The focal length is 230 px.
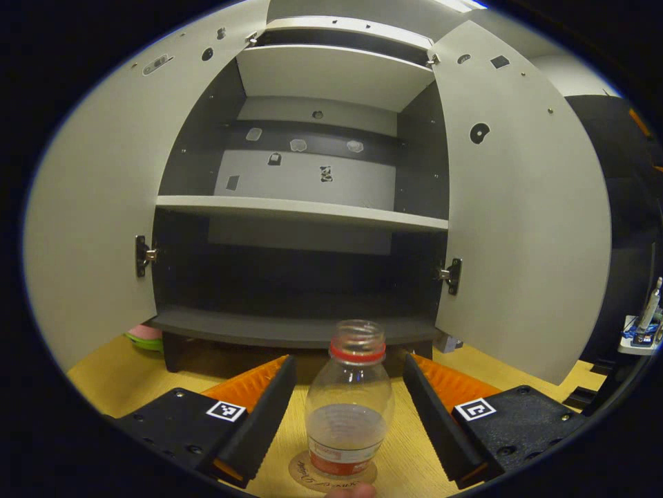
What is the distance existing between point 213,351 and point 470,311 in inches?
19.09

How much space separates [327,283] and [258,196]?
0.318 m

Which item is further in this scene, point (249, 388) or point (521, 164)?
point (521, 164)

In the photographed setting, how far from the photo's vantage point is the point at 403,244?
0.493m

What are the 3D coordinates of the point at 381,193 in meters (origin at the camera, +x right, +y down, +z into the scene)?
(0.140, -0.180, 0.598)

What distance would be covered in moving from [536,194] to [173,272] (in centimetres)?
55.0

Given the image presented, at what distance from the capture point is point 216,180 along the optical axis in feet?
1.686

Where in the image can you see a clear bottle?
(350,405)

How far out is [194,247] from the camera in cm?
42.2

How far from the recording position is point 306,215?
31.3 cm

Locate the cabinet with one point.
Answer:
[297, 329]

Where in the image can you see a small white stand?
(639, 350)

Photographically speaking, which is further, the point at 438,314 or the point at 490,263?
the point at 438,314

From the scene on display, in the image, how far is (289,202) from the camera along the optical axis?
0.900 ft

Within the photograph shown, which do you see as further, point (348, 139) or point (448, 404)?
point (348, 139)

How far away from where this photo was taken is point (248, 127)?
1.676 feet

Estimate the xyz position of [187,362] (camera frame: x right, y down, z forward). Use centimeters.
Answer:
(-29.5, 25.2, 31.5)

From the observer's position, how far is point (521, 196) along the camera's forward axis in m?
0.175

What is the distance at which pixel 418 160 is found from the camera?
450 mm
